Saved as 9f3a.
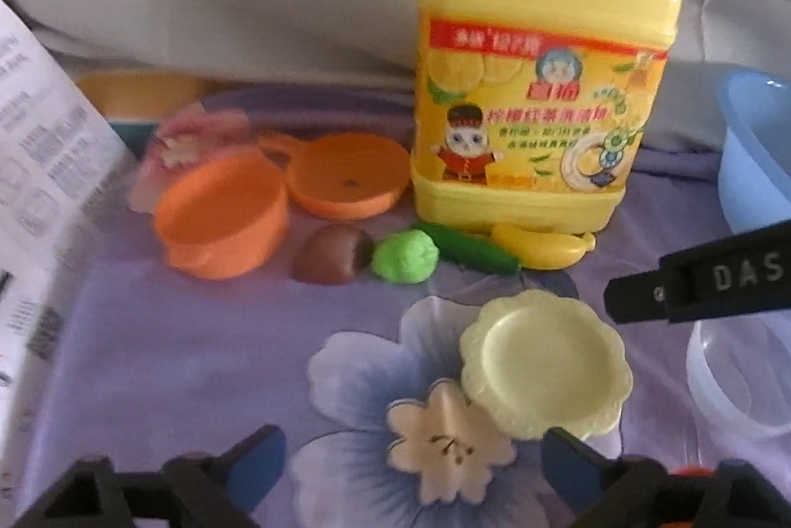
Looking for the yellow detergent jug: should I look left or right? right
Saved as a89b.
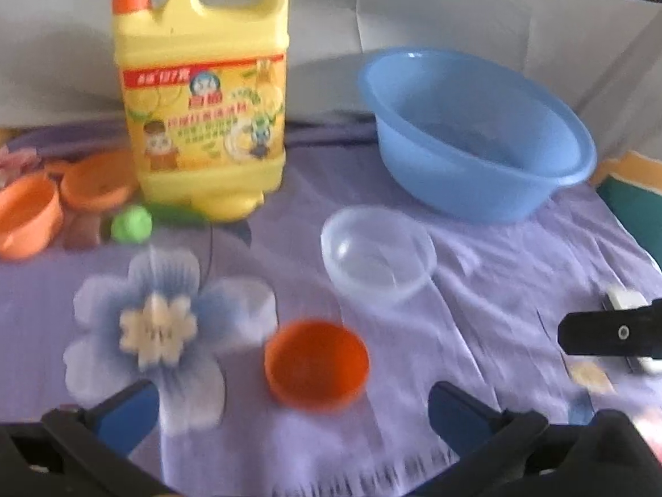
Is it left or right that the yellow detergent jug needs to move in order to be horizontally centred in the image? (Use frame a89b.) right
